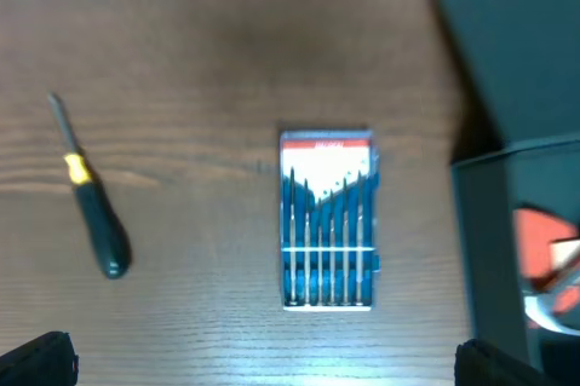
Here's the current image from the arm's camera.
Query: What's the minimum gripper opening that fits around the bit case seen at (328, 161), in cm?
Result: 7.0
